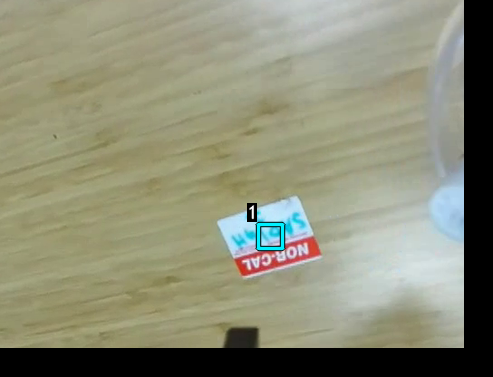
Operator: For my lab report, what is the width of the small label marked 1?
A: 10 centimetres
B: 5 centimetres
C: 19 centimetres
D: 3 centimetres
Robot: B
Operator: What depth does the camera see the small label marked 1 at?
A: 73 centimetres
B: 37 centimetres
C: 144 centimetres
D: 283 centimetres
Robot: B
